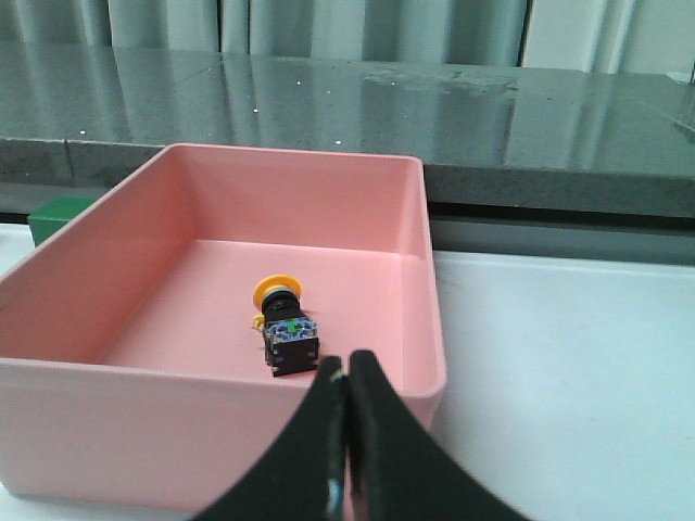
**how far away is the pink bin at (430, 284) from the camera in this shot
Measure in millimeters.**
291

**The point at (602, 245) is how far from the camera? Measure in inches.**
21.3

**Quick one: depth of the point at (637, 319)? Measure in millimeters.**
454

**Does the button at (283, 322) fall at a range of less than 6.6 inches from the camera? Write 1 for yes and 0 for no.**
0

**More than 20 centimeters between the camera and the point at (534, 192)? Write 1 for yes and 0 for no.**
1

